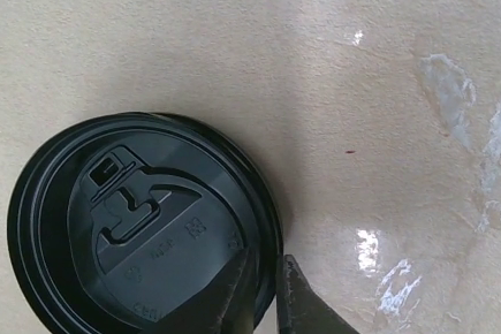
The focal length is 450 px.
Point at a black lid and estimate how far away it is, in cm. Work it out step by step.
Pixel: (134, 206)
Opposite edges: (8, 245), (274, 206)
Size in pixels = √((274 - 8)² + (245 - 206)²) = 269 px
Real size ≈ 9.2 cm
Distance from the camera = focal length × real size / size in pixels = 450 × 9.2 / 269 = 15.4 cm
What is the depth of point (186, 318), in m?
0.089
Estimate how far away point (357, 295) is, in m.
0.177
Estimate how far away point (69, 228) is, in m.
0.164
